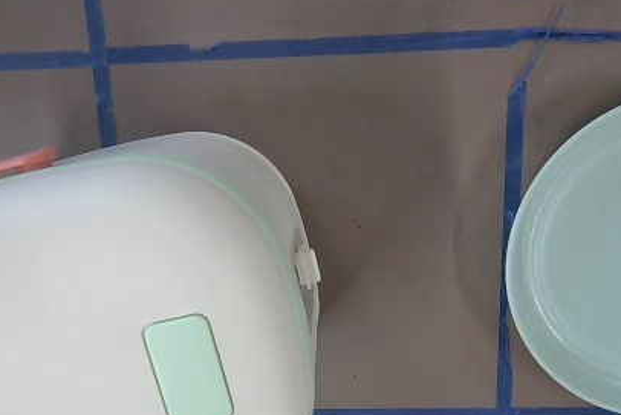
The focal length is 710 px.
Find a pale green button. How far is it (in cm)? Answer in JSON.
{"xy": [181, 345], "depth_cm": 26.3}
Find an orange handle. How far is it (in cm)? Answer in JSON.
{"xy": [39, 160], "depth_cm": 29.4}
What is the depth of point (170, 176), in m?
0.265
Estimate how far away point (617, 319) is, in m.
0.434
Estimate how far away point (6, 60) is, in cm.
42.1
